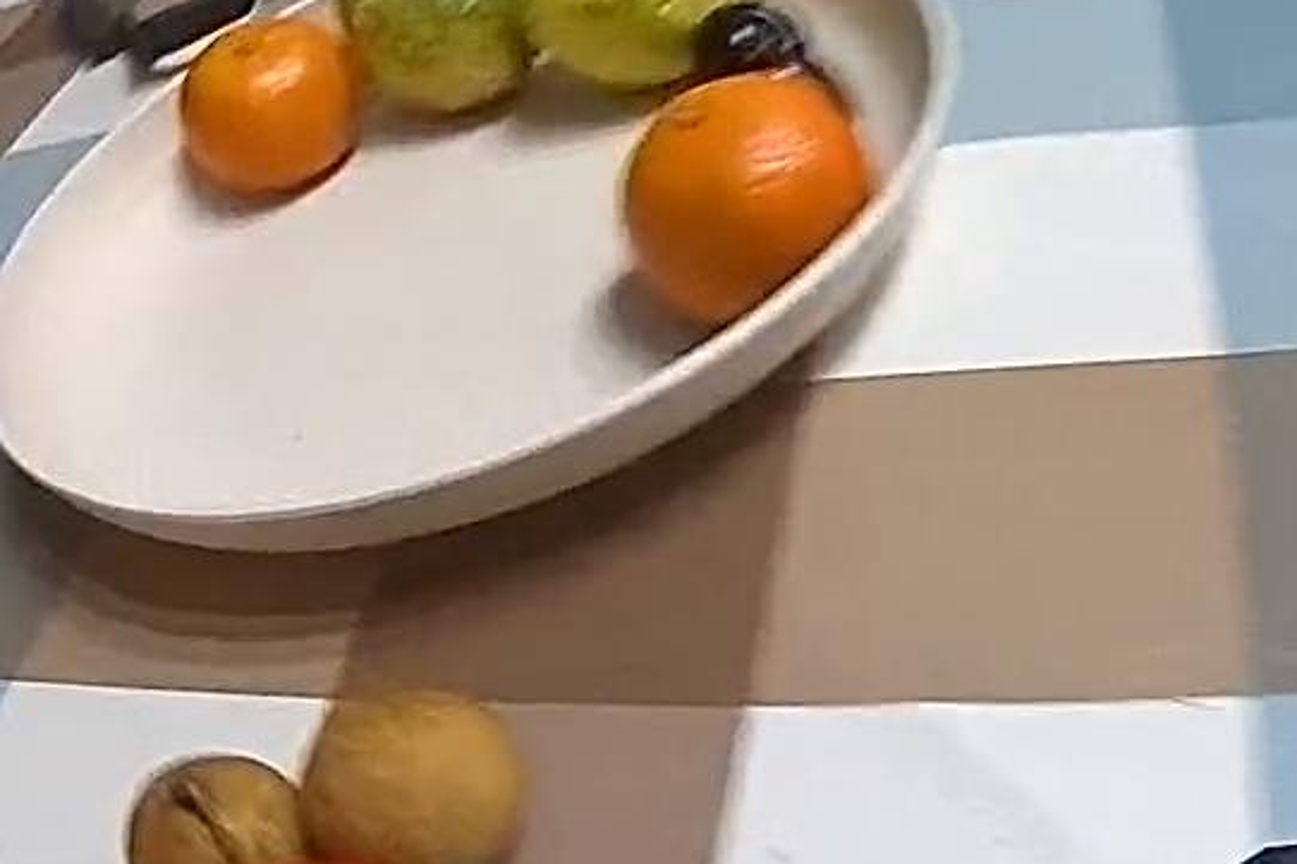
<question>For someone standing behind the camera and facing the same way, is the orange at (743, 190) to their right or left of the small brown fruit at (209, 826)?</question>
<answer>right</answer>
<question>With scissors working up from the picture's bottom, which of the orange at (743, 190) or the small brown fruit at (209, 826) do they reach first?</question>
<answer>the small brown fruit</answer>
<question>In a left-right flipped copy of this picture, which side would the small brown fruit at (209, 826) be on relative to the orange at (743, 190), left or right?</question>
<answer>right</answer>
